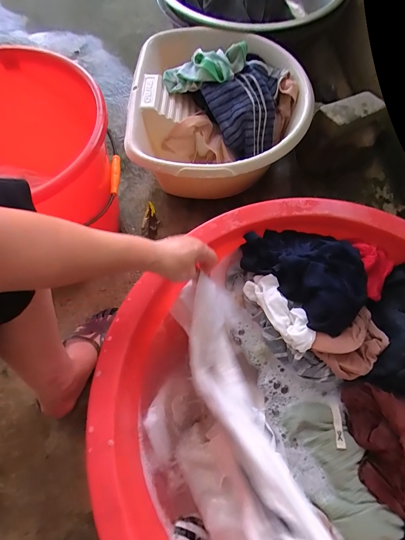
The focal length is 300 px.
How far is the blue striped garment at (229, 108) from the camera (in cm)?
70.4
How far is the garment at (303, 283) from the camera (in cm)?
52.1
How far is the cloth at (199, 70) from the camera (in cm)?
68.8
